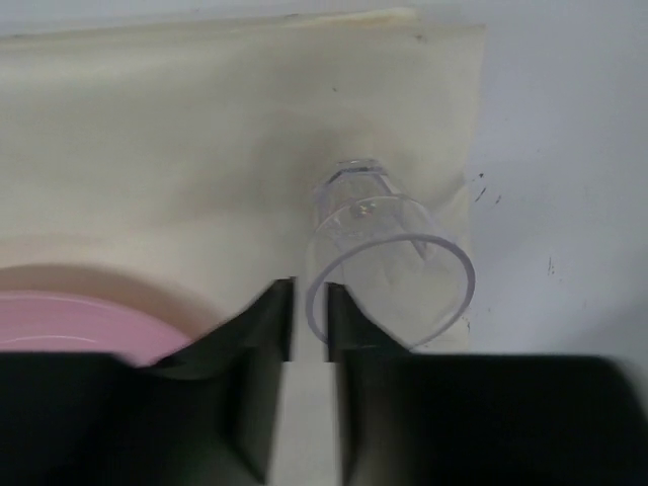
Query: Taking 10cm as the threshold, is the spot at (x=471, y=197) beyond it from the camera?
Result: yes
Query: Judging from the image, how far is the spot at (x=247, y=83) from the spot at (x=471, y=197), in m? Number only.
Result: 0.145
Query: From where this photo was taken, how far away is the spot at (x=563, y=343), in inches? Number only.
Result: 11.9
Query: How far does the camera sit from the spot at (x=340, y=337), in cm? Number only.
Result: 9.4
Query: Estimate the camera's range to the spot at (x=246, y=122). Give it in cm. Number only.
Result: 18.0
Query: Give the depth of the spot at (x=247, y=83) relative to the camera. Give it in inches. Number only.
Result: 7.0
